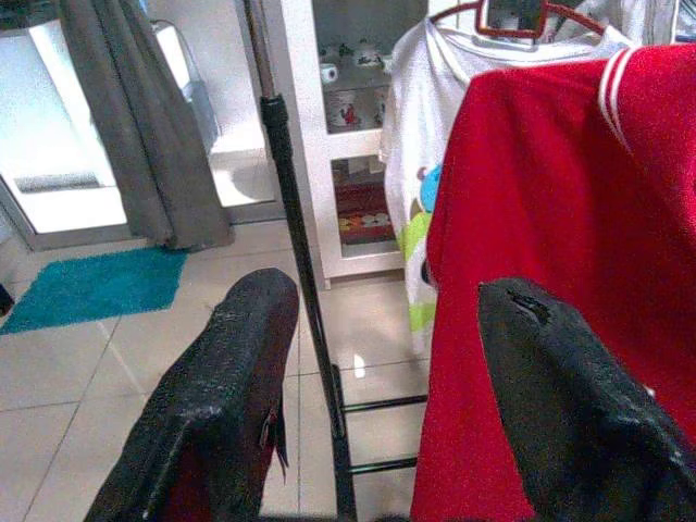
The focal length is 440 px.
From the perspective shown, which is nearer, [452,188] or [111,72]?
[452,188]

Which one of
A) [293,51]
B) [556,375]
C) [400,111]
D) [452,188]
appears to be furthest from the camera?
[293,51]

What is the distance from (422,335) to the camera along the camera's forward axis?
84.9 cm

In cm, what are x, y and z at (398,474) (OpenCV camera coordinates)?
(9.1, 41.6, 86.5)

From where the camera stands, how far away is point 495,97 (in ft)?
0.963

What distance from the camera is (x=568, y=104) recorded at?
0.860 feet

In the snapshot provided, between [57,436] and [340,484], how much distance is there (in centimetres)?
66.2

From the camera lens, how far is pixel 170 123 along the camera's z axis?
3.887 ft

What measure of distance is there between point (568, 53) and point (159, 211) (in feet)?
3.827

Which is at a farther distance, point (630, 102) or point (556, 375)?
point (630, 102)

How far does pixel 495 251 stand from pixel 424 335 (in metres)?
0.545

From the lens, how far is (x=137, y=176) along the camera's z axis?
1.229m

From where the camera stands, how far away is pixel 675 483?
0.055 metres

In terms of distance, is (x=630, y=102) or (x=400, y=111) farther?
(x=400, y=111)

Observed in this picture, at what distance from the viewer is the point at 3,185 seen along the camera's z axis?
1444 millimetres

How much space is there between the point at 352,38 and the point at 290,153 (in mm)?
639

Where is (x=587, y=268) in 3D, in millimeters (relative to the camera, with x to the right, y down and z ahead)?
(153, 4, 286)

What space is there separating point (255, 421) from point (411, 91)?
0.589m

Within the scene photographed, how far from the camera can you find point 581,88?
0.832ft

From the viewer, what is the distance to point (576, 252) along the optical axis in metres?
0.289

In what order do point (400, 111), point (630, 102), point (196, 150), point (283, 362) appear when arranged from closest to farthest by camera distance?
point (283, 362) < point (630, 102) < point (400, 111) < point (196, 150)

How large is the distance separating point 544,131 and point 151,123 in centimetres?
113.3

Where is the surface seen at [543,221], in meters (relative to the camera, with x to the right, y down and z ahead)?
(0.129, -0.028, 0.299)
